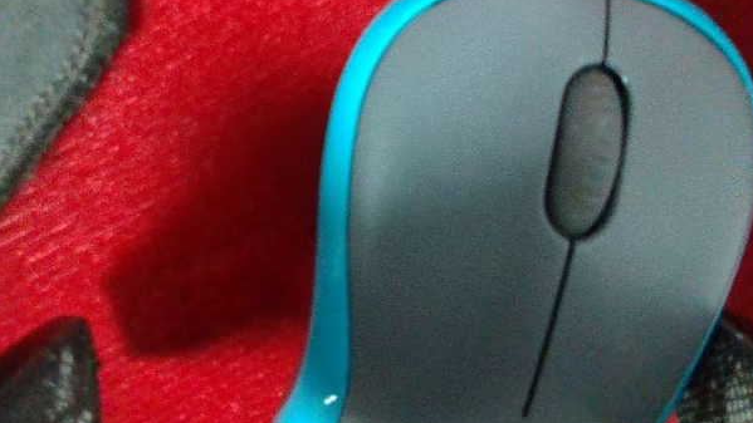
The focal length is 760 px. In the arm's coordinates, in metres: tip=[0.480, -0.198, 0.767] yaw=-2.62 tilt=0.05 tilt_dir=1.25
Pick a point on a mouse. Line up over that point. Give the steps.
Mouse: at (541, 182)
Going straight down, the gripper lands at: (378, 366)
Gap right in the image ≈ 0.018 m
Gap up in the image ≈ 0.038 m
Image right, in the arm's axes = (cos(yaw), sin(yaw)) = (cos(-2.62), sin(-2.62)) = (-0.867, -0.498)
Image up, in the arm's axes = (-sin(yaw), cos(yaw)) = (0.498, -0.867)
Move = gap right · image right + gap up · image up = 0.018 · (-0.867, -0.498) + 0.038 · (0.498, -0.867) = (0.003, -0.042) m
Goal = tip + move = (0.480, -0.198) + (0.003, -0.042) = (0.483, -0.240) m
Length of the move = √(0.003² + (-0.042)²) = 0.042 m
Already lined up (within 0.02 m)? 0.042 ≥ 0.02, so no
